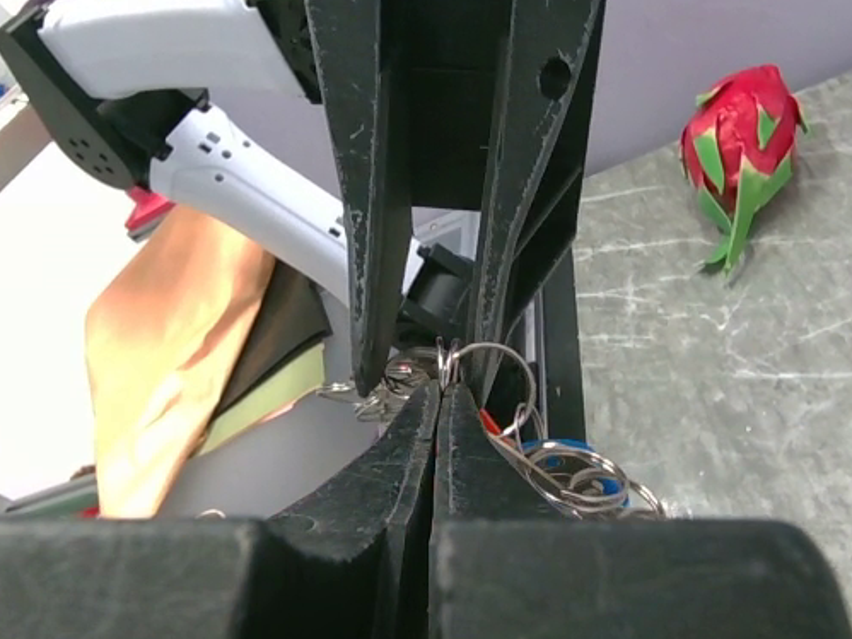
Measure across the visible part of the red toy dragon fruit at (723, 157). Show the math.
True size ≈ 9.0 cm
Edge pixels: (682, 140), (784, 184)
Apparent size = √((784 − 682)² + (184 − 140)²) = 111 px
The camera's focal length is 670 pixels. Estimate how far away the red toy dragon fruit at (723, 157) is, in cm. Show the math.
Distance = focal length × true size / apparent size = 670 × 9.0 / 111 = 54.3 cm
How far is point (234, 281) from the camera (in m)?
0.89
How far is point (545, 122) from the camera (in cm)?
16.2
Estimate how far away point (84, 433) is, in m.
1.04
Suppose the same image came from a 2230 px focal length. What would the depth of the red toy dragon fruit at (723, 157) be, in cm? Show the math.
Distance = focal length × true size / apparent size = 2230 × 9.0 / 111 = 180.8 cm
